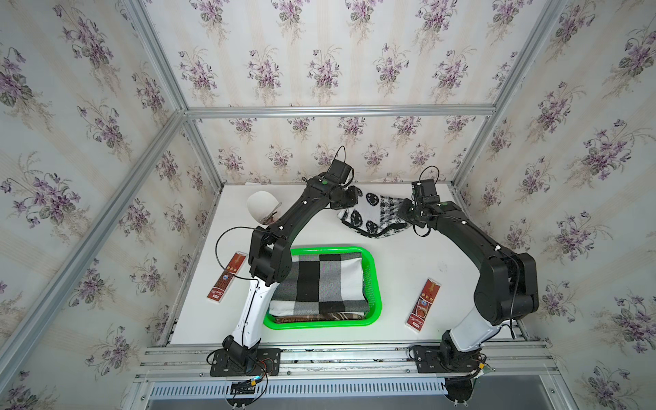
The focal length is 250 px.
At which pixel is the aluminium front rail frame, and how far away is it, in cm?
(516, 369), 74.3 cm
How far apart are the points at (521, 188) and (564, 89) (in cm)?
31.9
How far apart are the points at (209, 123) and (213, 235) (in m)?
0.461
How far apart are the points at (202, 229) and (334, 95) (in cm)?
80.1
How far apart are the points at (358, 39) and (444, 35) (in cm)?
27.9
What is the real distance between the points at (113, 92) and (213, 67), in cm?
31.5
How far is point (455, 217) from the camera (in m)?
0.609
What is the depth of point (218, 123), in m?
1.014
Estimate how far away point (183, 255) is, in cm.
98.1
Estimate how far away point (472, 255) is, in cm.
53.9
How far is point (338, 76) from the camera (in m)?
0.902
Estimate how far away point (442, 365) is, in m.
0.731
